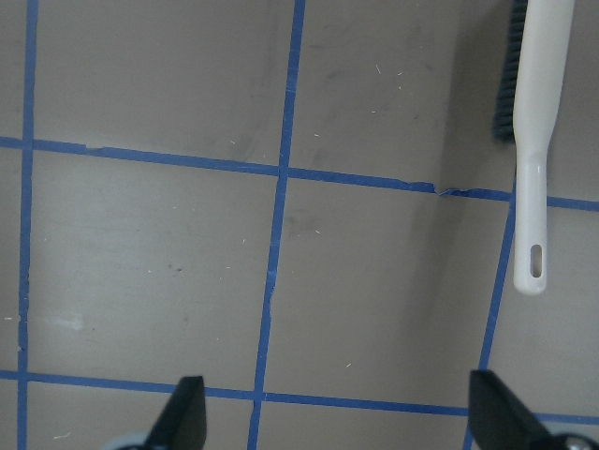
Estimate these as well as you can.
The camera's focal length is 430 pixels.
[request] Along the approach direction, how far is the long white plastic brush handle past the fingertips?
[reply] Around 22.2 cm forward.
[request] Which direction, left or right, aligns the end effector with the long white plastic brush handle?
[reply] Confirmed: right.
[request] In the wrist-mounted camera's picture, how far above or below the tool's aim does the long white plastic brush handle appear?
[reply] About 20.4 cm up.
